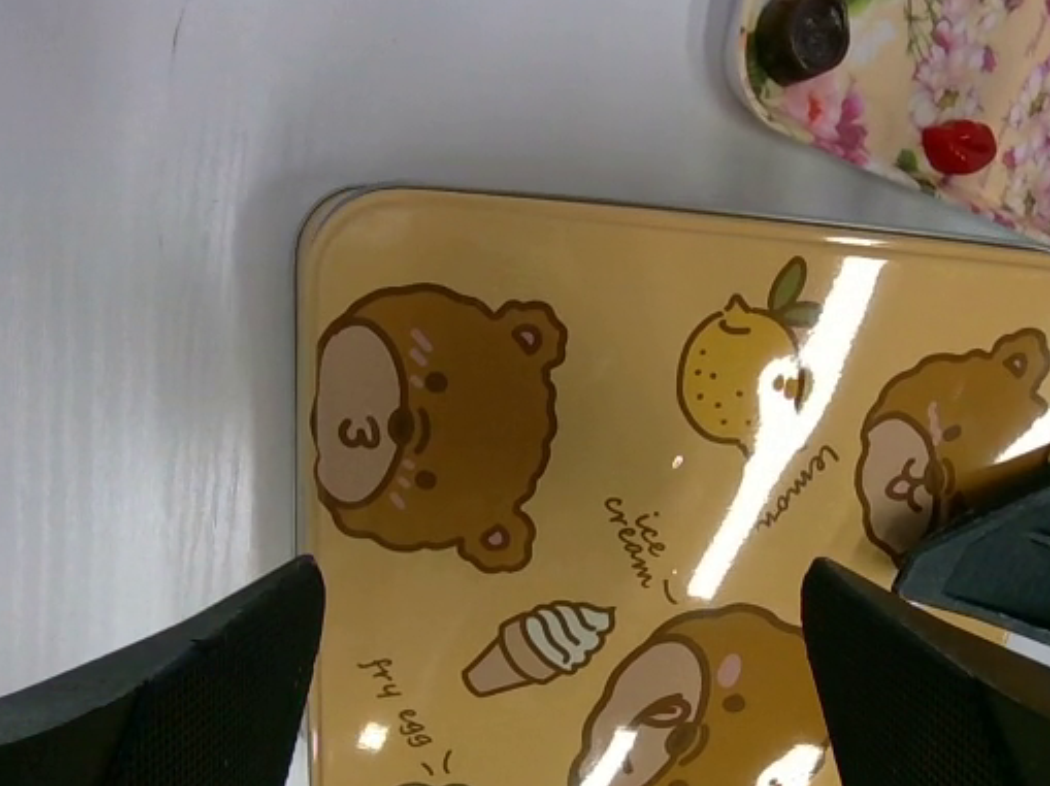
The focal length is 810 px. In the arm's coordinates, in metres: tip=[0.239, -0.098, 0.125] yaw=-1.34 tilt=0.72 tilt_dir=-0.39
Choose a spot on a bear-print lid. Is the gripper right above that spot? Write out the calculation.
Bear-print lid: pixel (601, 459)
Where the gripper would land: (495, 527)
Offset right in the image ~ 0.023 m
Offset up in the image ~ 0.014 m
Image right, in the arm's axes = (cos(yaw), sin(yaw)) = (cos(-1.34), sin(-1.34)) = (0.229, -0.973)
Image up, in the arm's axes = (-sin(yaw), cos(yaw)) = (0.973, 0.229)
Move = offset right * image right + offset up * image up = 0.023 * (0.229, -0.973) + 0.014 * (0.973, 0.229) = (0.019, -0.019) m
New position = tip + move = (0.239, -0.098) + (0.019, -0.019) = (0.258, -0.117) m
Distance to move = sqrt(0.019**2 + (-0.019)**2) = 0.027 m
Lined up (within 0.02 m)? 0.027 >= 0.02, so no
